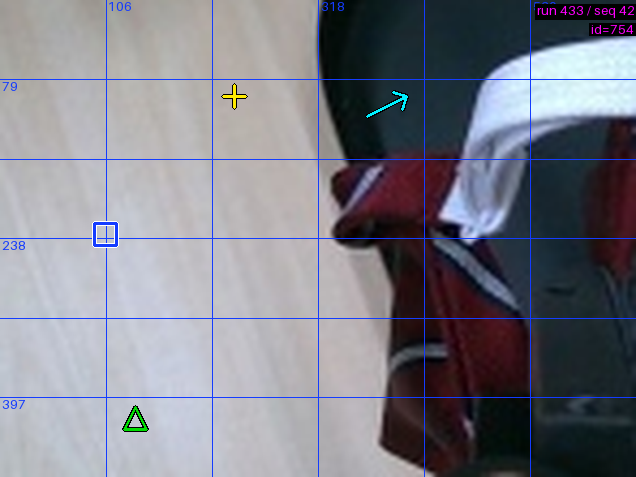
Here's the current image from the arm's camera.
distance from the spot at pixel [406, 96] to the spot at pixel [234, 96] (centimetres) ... 6.5
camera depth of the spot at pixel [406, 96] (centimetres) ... 34.6
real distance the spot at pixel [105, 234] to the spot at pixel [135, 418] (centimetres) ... 6.9
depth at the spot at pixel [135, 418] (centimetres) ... 33.4
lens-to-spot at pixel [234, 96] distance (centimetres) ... 36.5
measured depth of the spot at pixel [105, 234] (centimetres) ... 35.8
